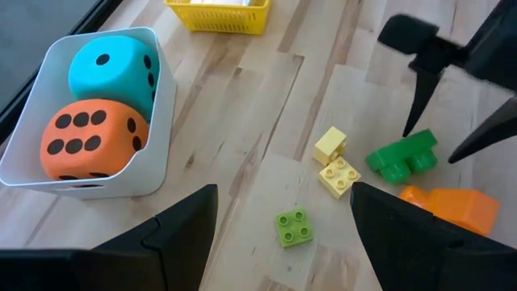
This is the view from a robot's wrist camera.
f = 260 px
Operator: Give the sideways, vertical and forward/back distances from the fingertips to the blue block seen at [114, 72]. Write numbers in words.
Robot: Seventeen centimetres to the left, four centimetres up, twenty centimetres forward.
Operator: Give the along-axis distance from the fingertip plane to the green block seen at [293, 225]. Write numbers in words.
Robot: Twelve centimetres.
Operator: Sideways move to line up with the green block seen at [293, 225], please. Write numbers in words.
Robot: Two centimetres to the right.
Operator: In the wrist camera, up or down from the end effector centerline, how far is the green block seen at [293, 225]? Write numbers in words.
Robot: Ten centimetres down.
